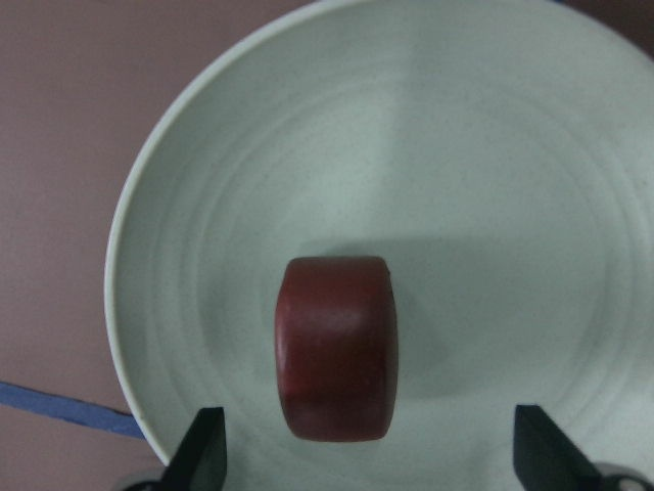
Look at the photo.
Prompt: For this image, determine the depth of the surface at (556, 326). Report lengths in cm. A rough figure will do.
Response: approx. 17cm

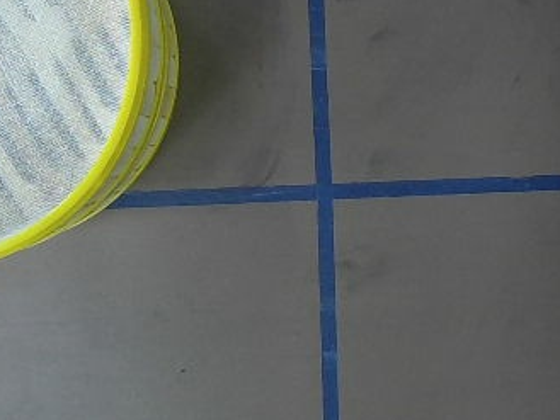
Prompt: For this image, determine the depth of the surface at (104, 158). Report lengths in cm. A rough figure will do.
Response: approx. 36cm

